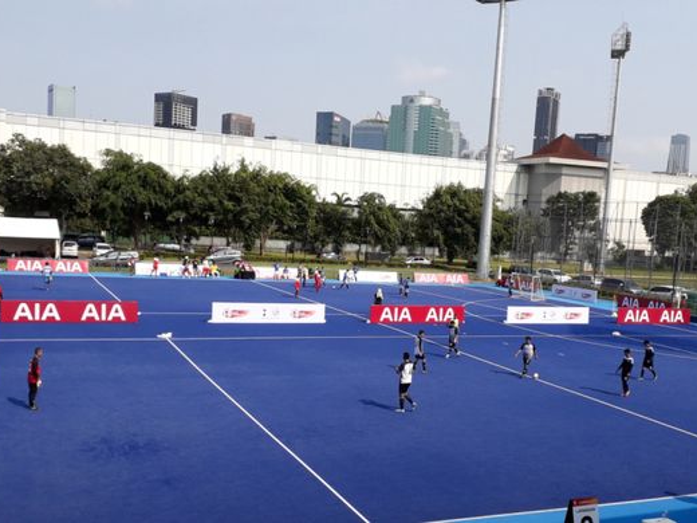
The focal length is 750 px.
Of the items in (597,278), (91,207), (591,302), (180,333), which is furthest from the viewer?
(91,207)

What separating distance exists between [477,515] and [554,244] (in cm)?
6553

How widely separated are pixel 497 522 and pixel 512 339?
79.1 feet

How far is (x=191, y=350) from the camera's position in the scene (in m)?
29.8

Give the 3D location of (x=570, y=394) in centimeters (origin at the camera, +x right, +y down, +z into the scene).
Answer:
(744, 447, 2467)

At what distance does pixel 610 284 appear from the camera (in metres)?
62.8

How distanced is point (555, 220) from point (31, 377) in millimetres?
63684

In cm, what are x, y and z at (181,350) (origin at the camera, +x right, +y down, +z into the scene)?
(-647, 348, 2970)

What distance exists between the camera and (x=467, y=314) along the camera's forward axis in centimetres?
4673

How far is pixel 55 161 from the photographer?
80.0m

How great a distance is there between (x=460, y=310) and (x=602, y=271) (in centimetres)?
3460

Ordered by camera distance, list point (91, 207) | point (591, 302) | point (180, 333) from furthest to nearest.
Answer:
point (91, 207) → point (591, 302) → point (180, 333)

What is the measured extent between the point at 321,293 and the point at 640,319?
2211 cm

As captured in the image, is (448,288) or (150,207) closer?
(448,288)

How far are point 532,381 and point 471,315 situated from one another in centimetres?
1954

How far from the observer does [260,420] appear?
19.9 meters

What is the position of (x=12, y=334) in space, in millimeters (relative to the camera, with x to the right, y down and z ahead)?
(-13509, 2951, 31221)

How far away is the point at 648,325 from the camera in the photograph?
1795 inches

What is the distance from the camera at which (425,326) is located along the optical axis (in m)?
40.0

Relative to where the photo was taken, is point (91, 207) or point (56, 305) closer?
point (56, 305)

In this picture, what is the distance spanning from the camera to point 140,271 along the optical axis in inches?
2435

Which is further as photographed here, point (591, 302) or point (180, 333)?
point (591, 302)

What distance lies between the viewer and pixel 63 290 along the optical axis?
48070mm
